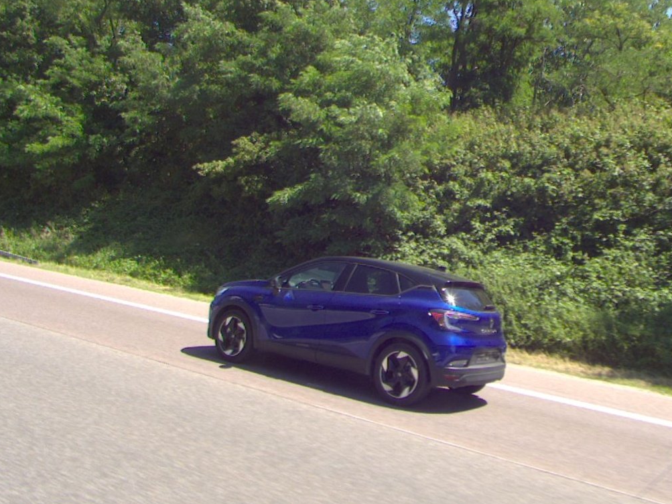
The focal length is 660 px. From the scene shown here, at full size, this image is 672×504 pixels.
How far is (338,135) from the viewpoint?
66.1ft

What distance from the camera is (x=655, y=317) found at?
14274 mm

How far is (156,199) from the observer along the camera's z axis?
3046 centimetres

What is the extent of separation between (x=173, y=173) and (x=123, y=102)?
3495mm

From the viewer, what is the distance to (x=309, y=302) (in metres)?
8.26

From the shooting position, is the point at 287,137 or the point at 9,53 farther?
the point at 9,53

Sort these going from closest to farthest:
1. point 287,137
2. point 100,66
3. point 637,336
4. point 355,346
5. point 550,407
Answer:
point 355,346, point 550,407, point 637,336, point 287,137, point 100,66

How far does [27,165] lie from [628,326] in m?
30.8

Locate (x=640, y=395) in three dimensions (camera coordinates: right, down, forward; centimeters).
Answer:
(495, 226, 1021)

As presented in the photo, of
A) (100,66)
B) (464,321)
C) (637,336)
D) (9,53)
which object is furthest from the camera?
(9,53)

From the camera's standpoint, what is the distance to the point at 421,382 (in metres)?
7.15

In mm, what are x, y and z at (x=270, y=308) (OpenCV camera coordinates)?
(-807, 696, 8560)

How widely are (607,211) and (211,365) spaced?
13.0 m

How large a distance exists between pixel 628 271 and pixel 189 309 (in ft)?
34.8

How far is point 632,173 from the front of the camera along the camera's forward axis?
60.5 ft

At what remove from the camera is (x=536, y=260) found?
704 inches

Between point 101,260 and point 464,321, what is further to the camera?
point 101,260

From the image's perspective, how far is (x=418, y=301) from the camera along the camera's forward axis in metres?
8.42

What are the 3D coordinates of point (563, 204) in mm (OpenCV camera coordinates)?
(6697, -1348, 18815)

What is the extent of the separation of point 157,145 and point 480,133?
51.4ft

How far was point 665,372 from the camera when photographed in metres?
12.9

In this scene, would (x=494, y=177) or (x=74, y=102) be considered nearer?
(x=494, y=177)

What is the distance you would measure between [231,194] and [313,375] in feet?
52.1
